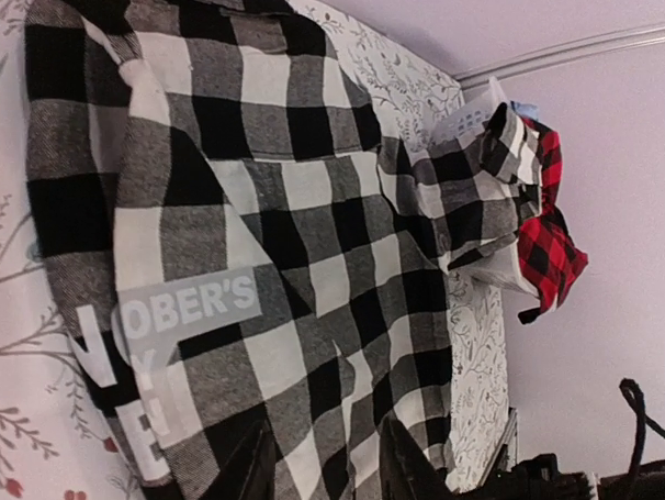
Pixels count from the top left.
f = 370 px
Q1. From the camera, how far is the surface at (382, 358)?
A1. About 0.314 m.

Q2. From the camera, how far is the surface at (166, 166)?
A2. About 0.151 m.

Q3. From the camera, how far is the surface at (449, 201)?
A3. About 0.359 m.

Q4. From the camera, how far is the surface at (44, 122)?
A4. About 0.116 m.

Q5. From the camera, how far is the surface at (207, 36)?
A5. About 0.194 m.

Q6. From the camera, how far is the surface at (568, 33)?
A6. About 0.484 m.

